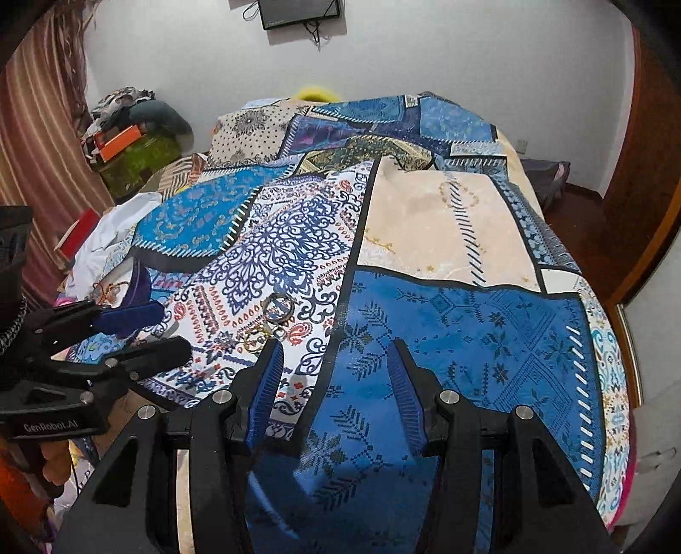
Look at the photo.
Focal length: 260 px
How far does the camera sit from the spot at pixel <133, 295>?
A. 12.3 cm
B. 23.2 cm
B. 23.2 cm
What's the distance between the spot at pixel <358, 250> and the spot at pixel <224, 356>?
A. 48.4 cm
B. 13.0 cm
C. 25.1 cm
B. 13.0 cm
What's the depth of the spot at pixel <301, 271> in this frame?
A. 19.3 cm
B. 47.2 cm
C. 30.2 cm
D. 73.7 cm
A. 19.3 cm
